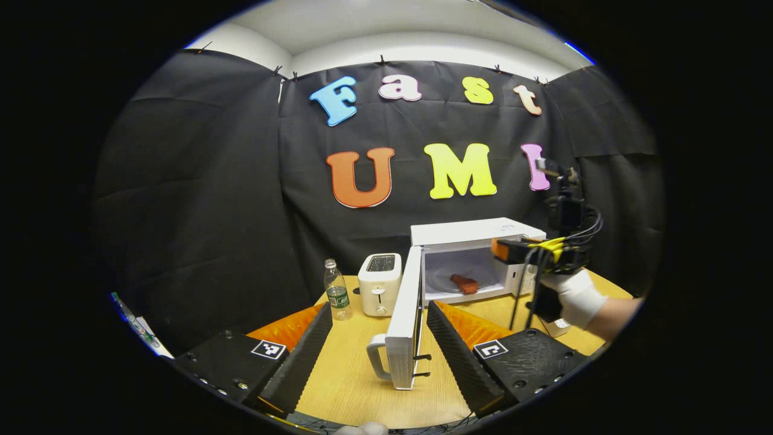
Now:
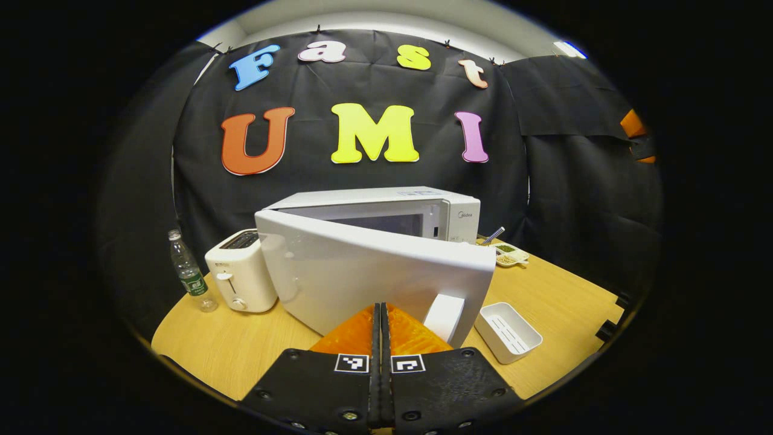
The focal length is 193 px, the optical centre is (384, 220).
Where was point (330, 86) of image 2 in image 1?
[417, 126]
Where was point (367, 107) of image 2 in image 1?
[452, 146]
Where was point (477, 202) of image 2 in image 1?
[544, 234]
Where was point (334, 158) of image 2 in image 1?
[432, 194]
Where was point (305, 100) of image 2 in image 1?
[400, 141]
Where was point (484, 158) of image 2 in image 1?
[546, 186]
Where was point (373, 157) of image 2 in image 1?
[462, 192]
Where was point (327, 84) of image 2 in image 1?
[415, 124]
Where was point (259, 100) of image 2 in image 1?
[358, 138]
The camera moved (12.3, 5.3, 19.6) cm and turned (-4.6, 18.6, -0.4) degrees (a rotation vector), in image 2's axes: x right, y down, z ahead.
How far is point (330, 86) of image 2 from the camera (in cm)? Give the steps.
Match in image 1: (417, 126)
Lens distortion: too large to triangulate
Estimated depth ≈ 57.6 cm
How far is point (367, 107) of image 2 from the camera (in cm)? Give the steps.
Match in image 1: (452, 146)
Lens distortion: too large to triangulate
Estimated depth ≈ 64.9 cm
